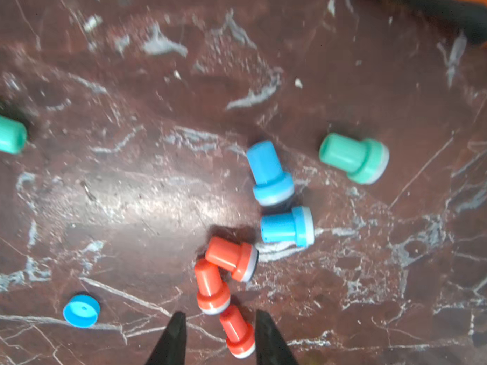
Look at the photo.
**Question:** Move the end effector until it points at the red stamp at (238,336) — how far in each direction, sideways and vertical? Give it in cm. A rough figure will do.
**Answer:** Right by 1 cm and down by 10 cm

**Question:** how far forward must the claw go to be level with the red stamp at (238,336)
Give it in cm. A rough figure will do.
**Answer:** 6 cm

